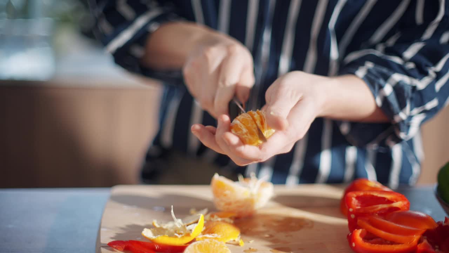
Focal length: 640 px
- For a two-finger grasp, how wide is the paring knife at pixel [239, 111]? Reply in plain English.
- roughly 0.02 m
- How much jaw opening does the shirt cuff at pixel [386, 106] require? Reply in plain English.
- It measures about 0.11 m.
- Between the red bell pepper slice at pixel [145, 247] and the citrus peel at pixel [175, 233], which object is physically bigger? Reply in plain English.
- The red bell pepper slice.
